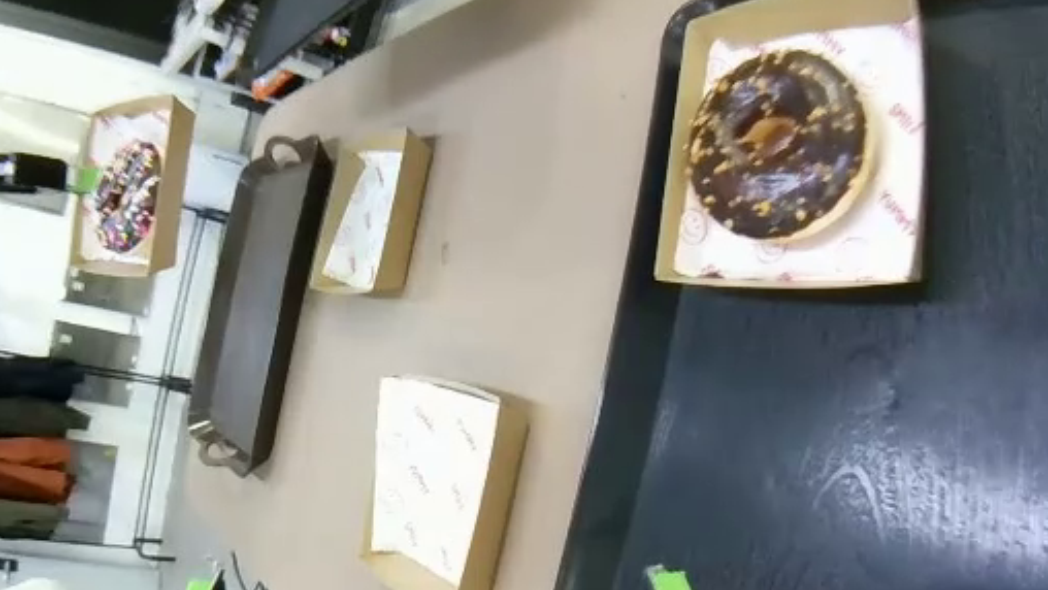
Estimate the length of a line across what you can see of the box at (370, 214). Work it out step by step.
Physical span ~ 15.2 cm
Edges: (354, 294), (388, 133)
Span in the image = sqrt((388 - 354)**2 + (294 - 133)**2) = 165 px
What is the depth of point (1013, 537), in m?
0.210
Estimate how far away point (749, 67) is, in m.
0.304
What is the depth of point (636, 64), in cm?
42.6
